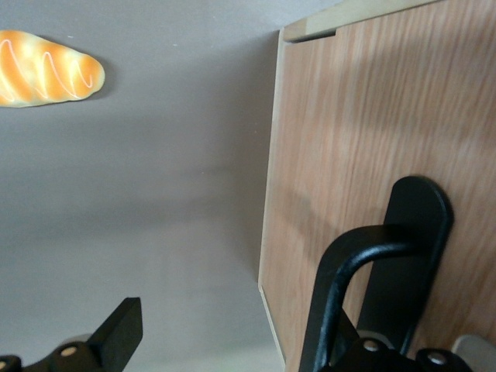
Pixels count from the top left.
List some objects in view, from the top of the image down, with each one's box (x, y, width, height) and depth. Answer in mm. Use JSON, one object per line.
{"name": "wooden cabinet", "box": [260, 0, 236, 372], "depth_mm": 160}
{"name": "bread loaf", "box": [0, 30, 105, 77], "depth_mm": 262}

